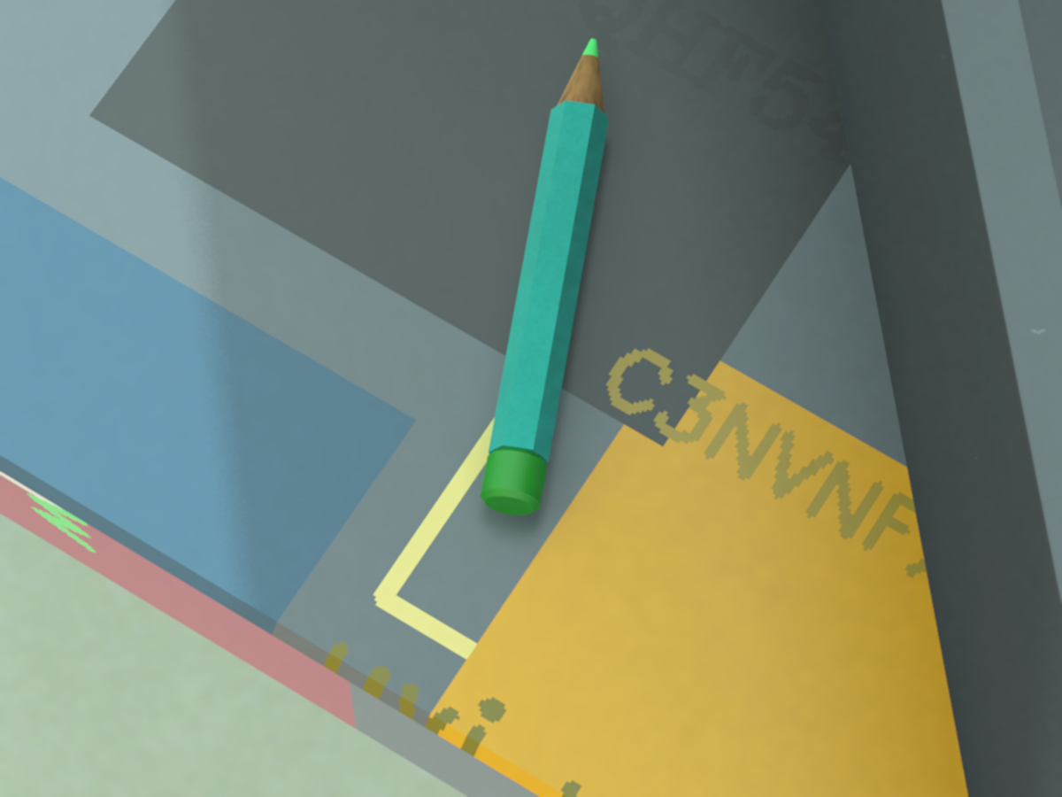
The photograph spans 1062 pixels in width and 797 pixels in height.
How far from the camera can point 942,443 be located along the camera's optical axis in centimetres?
65.1

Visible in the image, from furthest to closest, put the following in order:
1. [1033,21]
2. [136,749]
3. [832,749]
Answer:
[136,749] → [1033,21] → [832,749]

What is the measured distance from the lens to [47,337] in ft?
2.32

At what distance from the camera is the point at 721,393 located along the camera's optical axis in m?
0.70

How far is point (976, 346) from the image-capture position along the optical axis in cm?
60.5

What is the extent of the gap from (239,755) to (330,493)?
0.66 meters

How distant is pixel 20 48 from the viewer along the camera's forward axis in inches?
28.71

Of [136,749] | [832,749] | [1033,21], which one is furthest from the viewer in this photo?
[136,749]

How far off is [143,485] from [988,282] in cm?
17.6

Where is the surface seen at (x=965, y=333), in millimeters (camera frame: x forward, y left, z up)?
(614, -66, 10)

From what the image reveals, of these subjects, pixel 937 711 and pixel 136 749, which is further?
pixel 136 749

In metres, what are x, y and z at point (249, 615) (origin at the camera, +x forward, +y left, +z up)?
(0.688, 0.048, -0.037)

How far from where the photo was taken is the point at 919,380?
2.192ft

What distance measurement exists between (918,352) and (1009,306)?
0.09 m

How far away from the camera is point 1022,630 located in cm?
59.6

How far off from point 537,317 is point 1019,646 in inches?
5.16

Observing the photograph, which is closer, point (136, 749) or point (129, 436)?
point (129, 436)

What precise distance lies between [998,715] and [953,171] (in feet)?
0.29

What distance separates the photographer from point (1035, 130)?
1.929 ft

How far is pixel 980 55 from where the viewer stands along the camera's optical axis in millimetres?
593

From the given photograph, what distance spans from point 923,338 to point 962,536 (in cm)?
3.5

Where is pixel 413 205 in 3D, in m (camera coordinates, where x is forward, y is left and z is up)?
(0.717, 0.021, 0.034)
